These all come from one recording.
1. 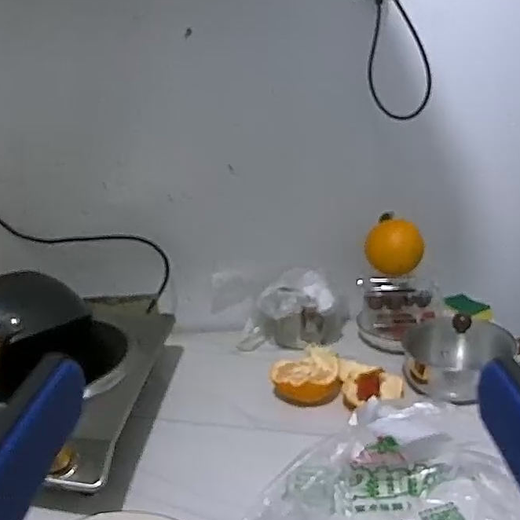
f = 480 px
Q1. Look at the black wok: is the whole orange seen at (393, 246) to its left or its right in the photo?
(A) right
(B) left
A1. (A) right

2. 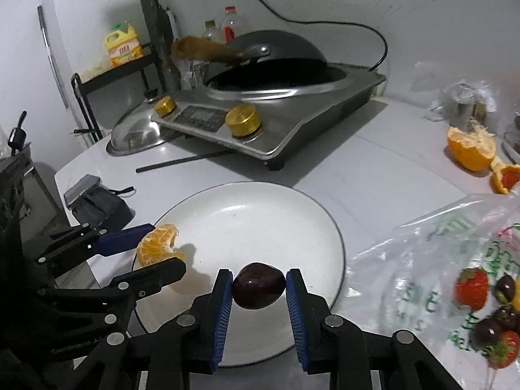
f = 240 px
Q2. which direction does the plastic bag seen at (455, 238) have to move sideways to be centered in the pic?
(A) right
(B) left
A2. (B) left

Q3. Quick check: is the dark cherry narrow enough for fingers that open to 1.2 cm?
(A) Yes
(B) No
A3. (B) No

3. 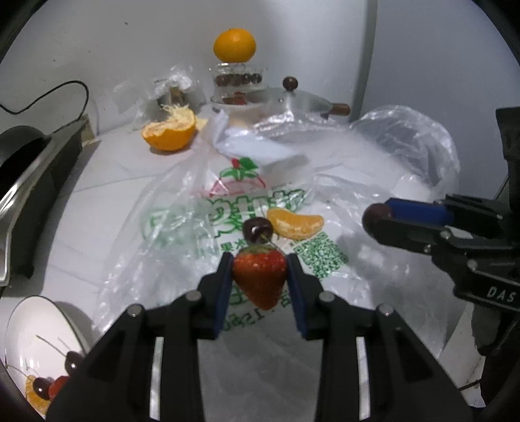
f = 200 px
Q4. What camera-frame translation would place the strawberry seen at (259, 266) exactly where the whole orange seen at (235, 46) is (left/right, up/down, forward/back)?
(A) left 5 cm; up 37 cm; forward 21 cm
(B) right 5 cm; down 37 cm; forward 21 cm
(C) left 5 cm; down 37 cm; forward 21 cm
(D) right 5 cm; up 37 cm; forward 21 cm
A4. (A) left 5 cm; up 37 cm; forward 21 cm

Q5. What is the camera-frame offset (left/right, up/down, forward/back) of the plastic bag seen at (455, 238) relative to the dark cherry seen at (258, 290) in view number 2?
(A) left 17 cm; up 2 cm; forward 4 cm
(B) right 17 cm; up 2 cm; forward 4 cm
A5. (B) right 17 cm; up 2 cm; forward 4 cm

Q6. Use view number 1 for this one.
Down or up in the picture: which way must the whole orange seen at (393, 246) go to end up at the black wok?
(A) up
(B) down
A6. (B) down

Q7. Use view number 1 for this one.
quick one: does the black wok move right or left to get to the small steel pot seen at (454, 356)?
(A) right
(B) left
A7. (A) right

